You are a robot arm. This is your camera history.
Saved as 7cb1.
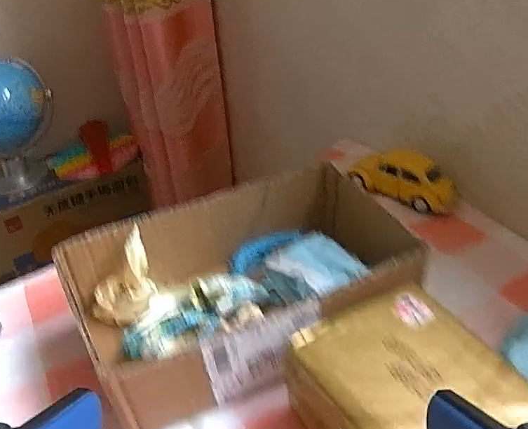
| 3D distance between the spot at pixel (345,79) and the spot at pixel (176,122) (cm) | 36.1 |
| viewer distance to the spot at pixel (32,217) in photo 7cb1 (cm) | 99.1 |
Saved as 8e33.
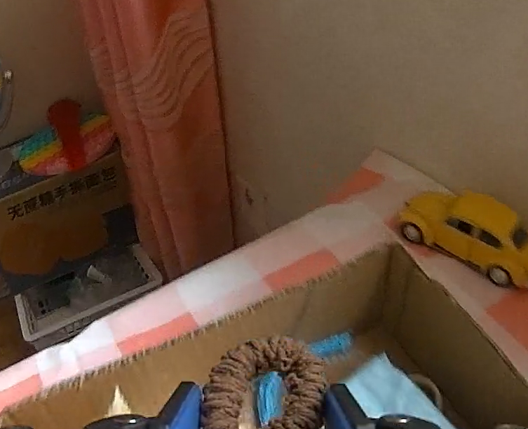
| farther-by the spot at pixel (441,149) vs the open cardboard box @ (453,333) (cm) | 17.9 |
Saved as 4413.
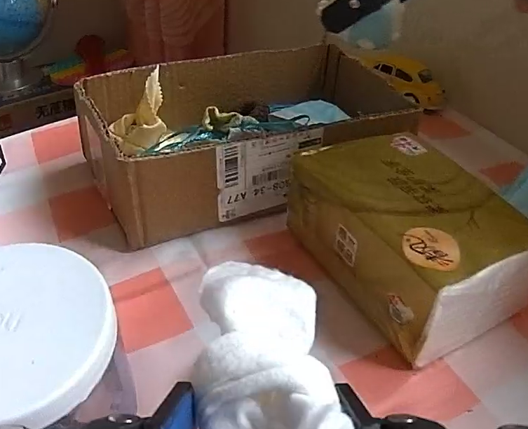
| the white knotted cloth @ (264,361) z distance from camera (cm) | 13.8 |
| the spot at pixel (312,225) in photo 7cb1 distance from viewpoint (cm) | 44.7 |
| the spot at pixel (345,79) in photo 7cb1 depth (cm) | 61.9 |
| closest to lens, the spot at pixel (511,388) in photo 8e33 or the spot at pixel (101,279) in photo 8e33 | spot at pixel (511,388) in photo 8e33 |
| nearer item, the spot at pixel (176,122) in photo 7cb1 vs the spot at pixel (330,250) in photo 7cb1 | spot at pixel (330,250) in photo 7cb1 |
